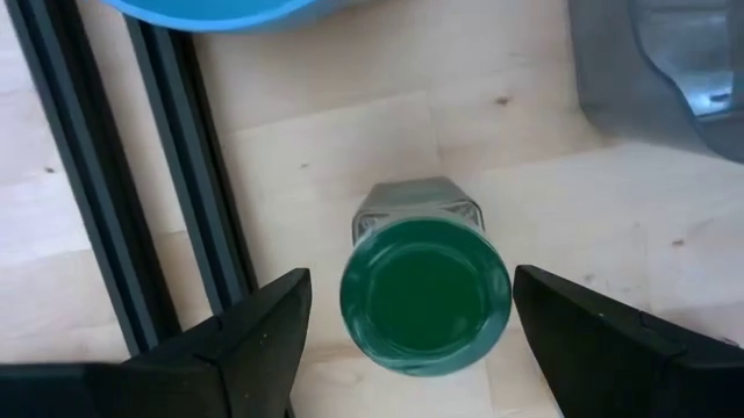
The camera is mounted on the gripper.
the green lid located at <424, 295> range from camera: 9 cm
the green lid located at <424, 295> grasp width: 4 cm
